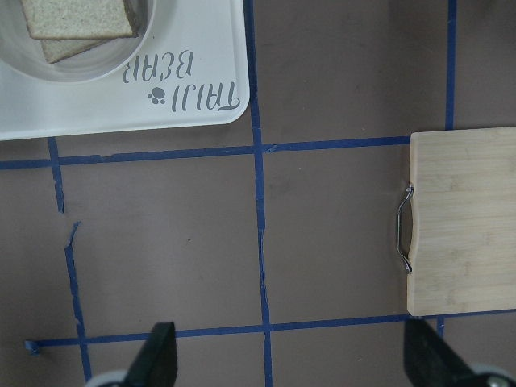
Prompt: Gripper needs to go left or right to reach the tray at column 185, row 80? Reply in plain English.
Response: Looks like left.

Prompt: In the direction the gripper is pointing, how far off is the bread at column 52, row 19? Reply in plain English.
Response: The bread at column 52, row 19 is 25.5 centimeters ahead.

Prompt: From the wrist cam's point of view, where is the bread at column 52, row 19 relative to the gripper's aim, horizontally and vertically? Reply in plain English.
Response: Slide 23.0 centimeters left and 21.3 centimeters up.

Prompt: In gripper-forward terms, how far away is the tray at column 185, row 80 from the tips? Reply in plain English.
Response: It's 29.7 centimeters.

